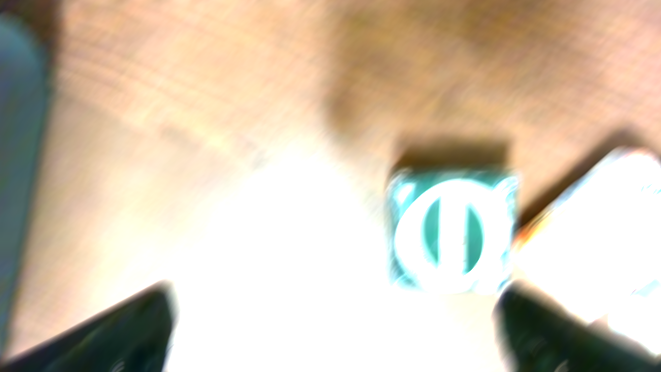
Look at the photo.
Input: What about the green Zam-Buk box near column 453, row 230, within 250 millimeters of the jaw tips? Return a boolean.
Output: True
